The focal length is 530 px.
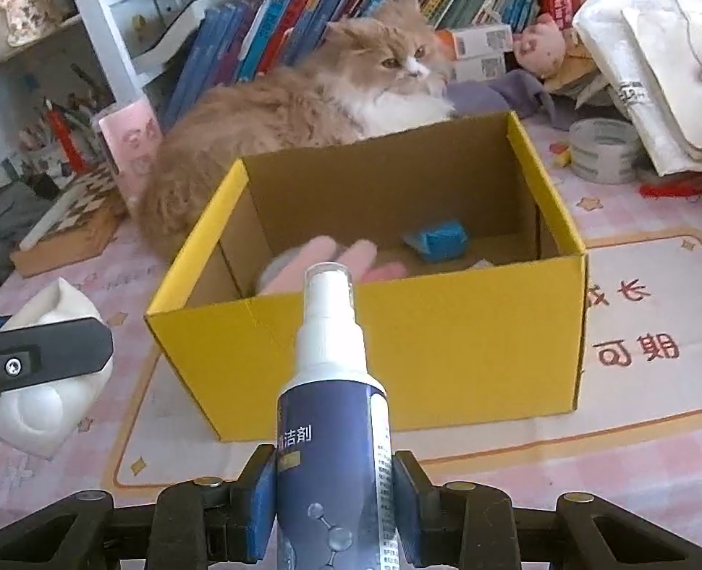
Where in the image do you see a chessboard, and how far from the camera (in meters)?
(74, 220), 0.652 meters

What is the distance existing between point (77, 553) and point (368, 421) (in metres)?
0.075

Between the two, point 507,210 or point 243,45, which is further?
point 243,45

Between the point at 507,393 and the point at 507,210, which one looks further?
the point at 507,210

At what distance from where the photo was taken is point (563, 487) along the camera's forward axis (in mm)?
270

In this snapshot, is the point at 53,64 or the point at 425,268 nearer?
the point at 425,268

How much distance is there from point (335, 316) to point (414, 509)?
0.064 m

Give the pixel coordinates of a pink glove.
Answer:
(361, 257)

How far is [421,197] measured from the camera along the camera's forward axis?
1.496 feet

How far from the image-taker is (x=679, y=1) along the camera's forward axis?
1.746ft

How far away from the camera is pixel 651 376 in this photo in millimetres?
314

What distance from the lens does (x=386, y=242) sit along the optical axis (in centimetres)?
48.5

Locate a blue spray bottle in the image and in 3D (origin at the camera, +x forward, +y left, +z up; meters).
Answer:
[335, 480], at (0.111, 0.003, -0.042)

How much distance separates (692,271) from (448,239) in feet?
0.692

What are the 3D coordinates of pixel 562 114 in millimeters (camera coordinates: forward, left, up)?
(643, -274, 225)

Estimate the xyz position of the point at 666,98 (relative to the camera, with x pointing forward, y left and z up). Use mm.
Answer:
(475, -329, 201)

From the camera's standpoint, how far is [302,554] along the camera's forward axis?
0.337 feet

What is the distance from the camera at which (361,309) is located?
0.269 m

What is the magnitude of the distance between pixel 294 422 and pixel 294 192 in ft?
1.184

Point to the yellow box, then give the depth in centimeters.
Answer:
(465, 343), 27.8 centimeters

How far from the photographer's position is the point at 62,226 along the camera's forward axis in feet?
2.123
